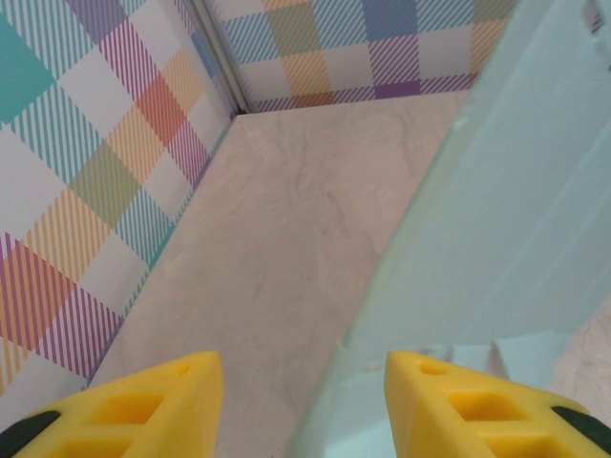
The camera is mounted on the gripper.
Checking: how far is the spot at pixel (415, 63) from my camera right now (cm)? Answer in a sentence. The depth of the spot at pixel (415, 63) is 69.5cm.
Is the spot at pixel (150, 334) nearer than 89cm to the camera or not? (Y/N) Y
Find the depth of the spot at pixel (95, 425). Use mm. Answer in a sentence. From the viewpoint of this photo, the spot at pixel (95, 425) is 61mm away.
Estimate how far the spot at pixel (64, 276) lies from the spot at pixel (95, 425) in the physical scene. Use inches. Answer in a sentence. In the real scene, the spot at pixel (95, 425) and the spot at pixel (64, 276) are separated by 18.3in, point to point.
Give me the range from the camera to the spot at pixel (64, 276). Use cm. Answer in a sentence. The distance from the camera to the spot at pixel (64, 276) is 45.1cm.
